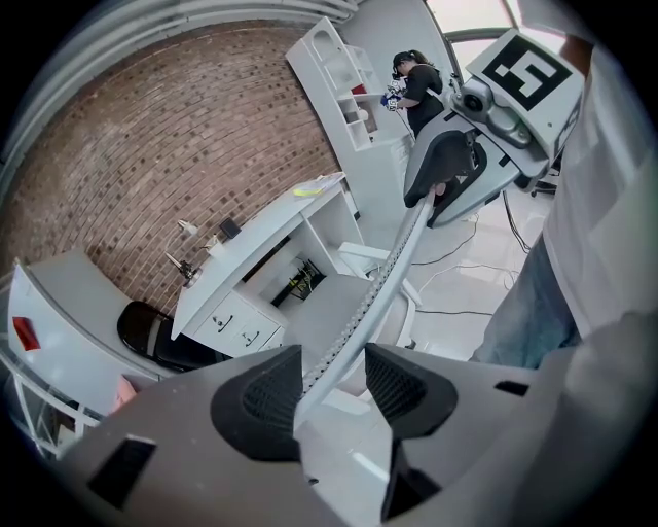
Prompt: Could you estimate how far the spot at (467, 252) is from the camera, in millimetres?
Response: 941 millimetres from the camera.

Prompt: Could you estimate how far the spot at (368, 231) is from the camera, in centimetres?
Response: It's roughly 162 centimetres from the lens.

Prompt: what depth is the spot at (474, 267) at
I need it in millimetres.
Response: Around 854 millimetres.

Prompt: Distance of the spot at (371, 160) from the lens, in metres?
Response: Approximately 1.19 metres.

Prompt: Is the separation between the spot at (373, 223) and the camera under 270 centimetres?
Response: yes

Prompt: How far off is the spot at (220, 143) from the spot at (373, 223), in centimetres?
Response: Around 157 centimetres, point to point.

